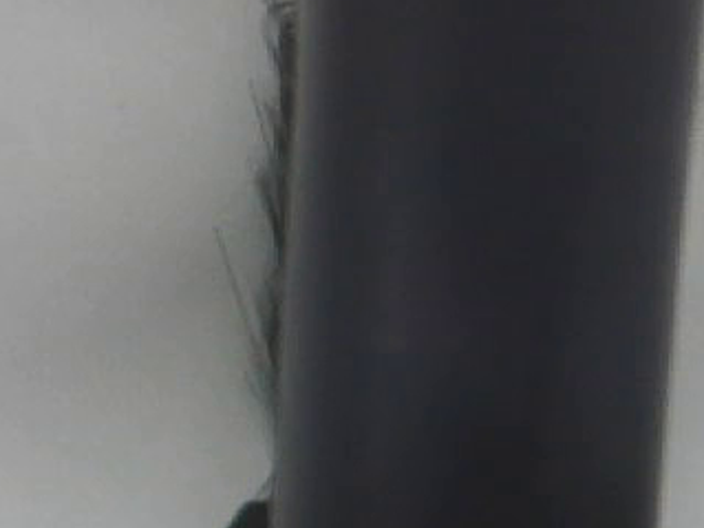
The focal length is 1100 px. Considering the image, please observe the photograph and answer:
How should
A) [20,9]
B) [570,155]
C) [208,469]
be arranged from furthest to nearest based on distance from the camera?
1. [208,469]
2. [20,9]
3. [570,155]

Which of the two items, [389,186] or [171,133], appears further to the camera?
[171,133]

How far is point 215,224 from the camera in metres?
0.164

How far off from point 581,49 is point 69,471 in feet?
0.381

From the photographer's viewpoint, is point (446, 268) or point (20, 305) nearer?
point (446, 268)

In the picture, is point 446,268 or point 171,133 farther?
point 171,133

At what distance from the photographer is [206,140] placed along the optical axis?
16.1cm

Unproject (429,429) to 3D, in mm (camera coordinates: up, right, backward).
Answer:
(-12, 6, -81)

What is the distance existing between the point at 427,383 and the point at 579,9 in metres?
0.029

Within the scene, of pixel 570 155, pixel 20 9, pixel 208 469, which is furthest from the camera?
pixel 208 469

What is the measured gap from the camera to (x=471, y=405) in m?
0.080

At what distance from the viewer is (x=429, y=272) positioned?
80 millimetres

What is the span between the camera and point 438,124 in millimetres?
80

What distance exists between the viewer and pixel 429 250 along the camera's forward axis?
0.263ft

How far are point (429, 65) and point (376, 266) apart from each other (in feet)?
0.050

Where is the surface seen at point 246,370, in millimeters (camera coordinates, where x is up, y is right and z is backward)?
(-16, -16, -170)

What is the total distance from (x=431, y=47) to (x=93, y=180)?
0.291 feet

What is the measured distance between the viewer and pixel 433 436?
81 mm

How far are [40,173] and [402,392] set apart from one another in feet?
0.302

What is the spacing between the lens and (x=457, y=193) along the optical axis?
0.080m

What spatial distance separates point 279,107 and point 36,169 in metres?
0.035

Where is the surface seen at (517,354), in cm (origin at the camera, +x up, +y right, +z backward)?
(-0.7, 1.2, -8.0)

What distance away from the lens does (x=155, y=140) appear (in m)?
0.159
